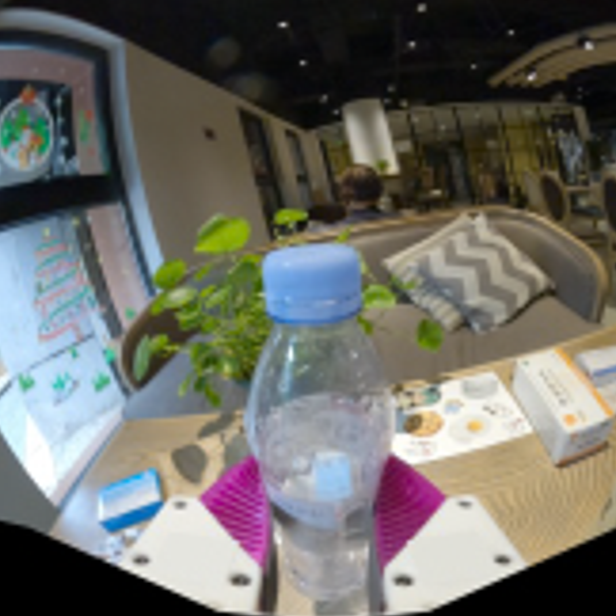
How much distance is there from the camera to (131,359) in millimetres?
1067

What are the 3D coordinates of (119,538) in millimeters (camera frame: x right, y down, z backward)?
(-244, 284, -285)

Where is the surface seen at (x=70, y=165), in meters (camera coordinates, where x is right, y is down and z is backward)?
(-1.112, -0.671, -1.120)

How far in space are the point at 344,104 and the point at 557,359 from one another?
205.71 inches

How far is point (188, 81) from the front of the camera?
2.076 metres

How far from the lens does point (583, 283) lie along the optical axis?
85.1 cm

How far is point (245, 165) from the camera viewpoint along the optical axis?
3160 millimetres

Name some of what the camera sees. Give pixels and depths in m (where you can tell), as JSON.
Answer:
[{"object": "clear water bottle", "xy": [317, 412]}, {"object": "bench", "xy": [526, 469], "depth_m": 0.264}, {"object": "box", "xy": [598, 382]}, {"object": "poster board", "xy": [43, 317], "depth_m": 0.959}, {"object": "patterned cushion", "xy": [477, 268], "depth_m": 1.044}, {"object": "booklet", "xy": [469, 408], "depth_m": 0.389}]

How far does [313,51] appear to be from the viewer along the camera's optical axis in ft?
10.808

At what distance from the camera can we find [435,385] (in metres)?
0.459

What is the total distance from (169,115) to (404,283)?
73.56 inches

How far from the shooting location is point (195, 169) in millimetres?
2126

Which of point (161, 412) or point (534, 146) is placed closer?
point (161, 412)

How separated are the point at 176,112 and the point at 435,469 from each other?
8.102 feet

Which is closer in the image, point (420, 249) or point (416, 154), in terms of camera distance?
point (420, 249)

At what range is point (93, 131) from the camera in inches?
49.36

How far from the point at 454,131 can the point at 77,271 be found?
620.8 centimetres

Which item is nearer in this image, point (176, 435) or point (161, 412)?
point (176, 435)
